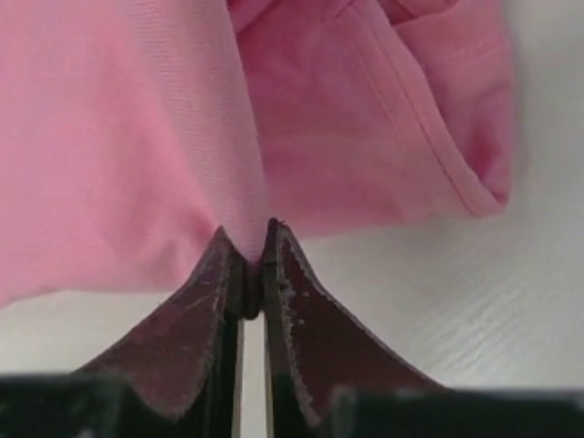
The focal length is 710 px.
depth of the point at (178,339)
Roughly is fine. It's 9 cm away.
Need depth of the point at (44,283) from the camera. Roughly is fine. Close to 19 cm.
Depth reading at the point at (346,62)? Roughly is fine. It's roughly 19 cm from the lens.
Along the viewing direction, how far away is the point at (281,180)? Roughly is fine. It's 19 cm away.
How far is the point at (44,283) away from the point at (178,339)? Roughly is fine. Approximately 12 cm.
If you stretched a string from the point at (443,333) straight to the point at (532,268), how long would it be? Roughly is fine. Roughly 3 cm.
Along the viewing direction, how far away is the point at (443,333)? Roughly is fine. 21 cm.
